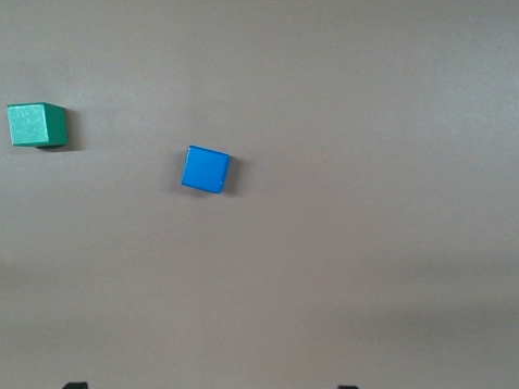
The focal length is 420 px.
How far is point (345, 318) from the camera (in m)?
0.588
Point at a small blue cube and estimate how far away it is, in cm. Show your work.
Location: (205, 171)
Edges: (185, 164), (225, 174)
Span in pixels = √((225 - 185)² + (174 - 164)²) = 41 px
True span ≈ 5.0 cm
Distance = focal length × true span / span in pixels = 420 × 5.0 / 41 = 51.2 cm
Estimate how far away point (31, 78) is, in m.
0.553
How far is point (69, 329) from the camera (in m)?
0.612
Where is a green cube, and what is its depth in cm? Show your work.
Location: (38, 124)
Edges: (37, 102), (37, 146)
Span in pixels = 146 - 102 = 44 px
True span ≈ 5.2 cm
Distance = focal length × true span / span in pixels = 420 × 5.2 / 44 = 49.6 cm
